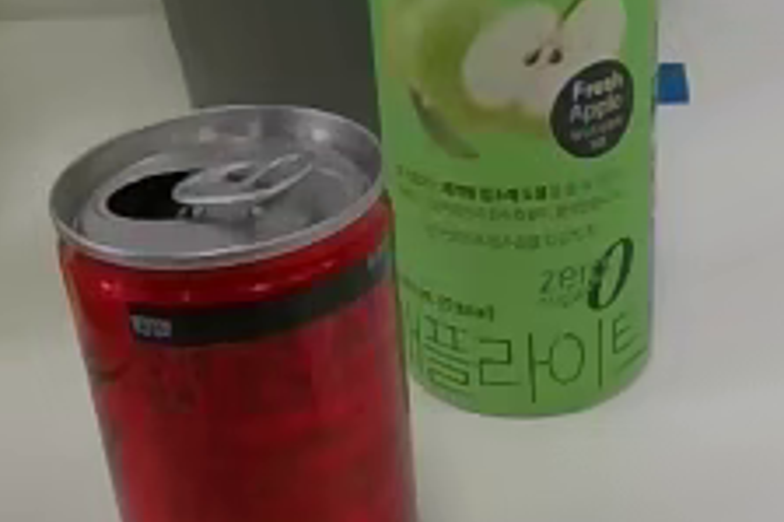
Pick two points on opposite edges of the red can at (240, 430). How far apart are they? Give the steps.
Actual span ≈ 5.0 cm
Opposite edges: (106, 456), (409, 399)
Apparent span = sqrt((409 - 106)^2 + (456 - 399)^2) = 308 px
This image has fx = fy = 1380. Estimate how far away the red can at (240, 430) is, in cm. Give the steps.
Distance from the camera = focal length * actual span / apparent span = 1380 * 5.0 / 308 = 22.4 cm
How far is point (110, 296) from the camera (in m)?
0.199
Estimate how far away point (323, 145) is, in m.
0.221
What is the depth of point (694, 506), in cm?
29.9
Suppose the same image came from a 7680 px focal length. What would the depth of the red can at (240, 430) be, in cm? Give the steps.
Distance from the camera = focal length * actual span / apparent span = 7680 * 5.0 / 308 = 124.7 cm
